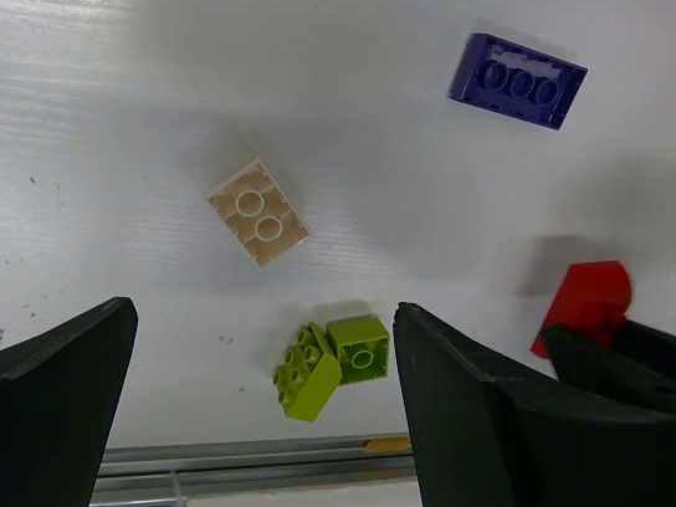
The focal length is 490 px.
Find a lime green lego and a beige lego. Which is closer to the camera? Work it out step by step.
Lime green lego: at (307, 379), depth ≈ 26.9 cm
Beige lego: at (251, 203), depth ≈ 22.6 cm
Compare the depths: 22.6 < 26.9
Answer: beige lego
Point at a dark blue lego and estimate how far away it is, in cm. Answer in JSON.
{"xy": [503, 77], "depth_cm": 23.5}
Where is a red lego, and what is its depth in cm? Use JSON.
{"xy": [592, 302], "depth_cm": 26.4}
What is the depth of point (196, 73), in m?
0.214
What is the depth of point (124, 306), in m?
0.140
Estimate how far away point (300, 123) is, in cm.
23.4
